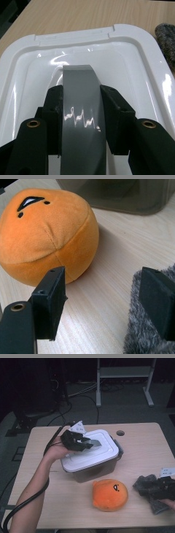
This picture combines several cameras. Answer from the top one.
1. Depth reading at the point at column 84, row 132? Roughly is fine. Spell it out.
nine centimetres
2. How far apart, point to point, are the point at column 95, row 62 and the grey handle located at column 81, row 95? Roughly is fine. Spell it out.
nine centimetres
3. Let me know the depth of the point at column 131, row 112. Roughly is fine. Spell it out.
eight centimetres
